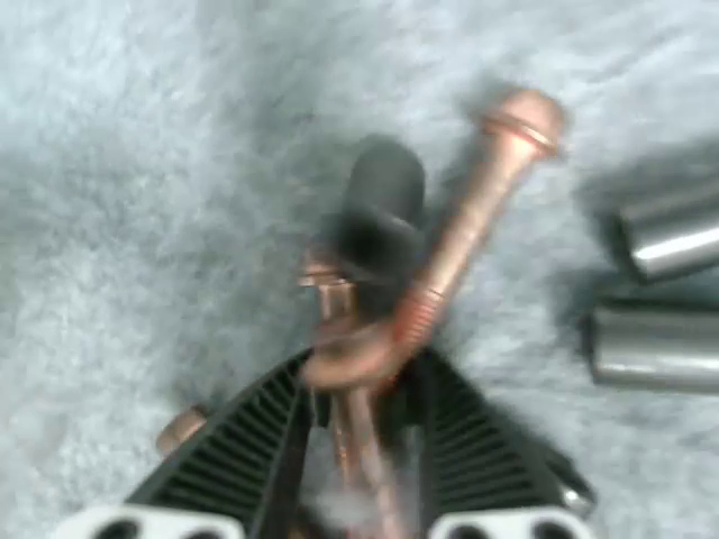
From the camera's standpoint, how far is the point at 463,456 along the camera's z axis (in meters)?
0.087

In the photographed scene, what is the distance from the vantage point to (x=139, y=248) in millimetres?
139

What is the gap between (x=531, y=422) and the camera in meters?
0.110

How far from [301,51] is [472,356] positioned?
8.3cm

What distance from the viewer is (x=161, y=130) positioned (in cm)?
13.5

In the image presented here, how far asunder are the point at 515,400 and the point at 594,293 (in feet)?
0.094

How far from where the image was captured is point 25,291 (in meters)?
0.153

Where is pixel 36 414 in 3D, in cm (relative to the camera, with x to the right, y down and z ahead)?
(-10.1, 4.4, 15.3)

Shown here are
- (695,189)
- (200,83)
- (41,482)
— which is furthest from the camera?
(41,482)

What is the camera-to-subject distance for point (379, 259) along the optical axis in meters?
0.106

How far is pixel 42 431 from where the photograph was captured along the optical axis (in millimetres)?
152

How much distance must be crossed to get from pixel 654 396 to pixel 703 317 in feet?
0.068

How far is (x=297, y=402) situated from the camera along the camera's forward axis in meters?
0.101

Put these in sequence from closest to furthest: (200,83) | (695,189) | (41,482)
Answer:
(695,189)
(200,83)
(41,482)

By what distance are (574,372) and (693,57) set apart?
67 mm

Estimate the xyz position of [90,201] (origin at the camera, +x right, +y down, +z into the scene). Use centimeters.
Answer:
(-8.0, -1.9, 14.4)

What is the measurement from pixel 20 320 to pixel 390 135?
0.412ft

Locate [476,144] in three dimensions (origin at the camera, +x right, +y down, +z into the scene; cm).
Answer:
(2.3, -2.8, 11.2)

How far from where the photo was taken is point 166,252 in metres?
0.136

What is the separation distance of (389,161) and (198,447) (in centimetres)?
6.9

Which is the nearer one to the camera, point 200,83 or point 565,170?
point 565,170

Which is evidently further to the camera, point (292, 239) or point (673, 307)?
point (292, 239)

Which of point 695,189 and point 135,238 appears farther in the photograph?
point 135,238
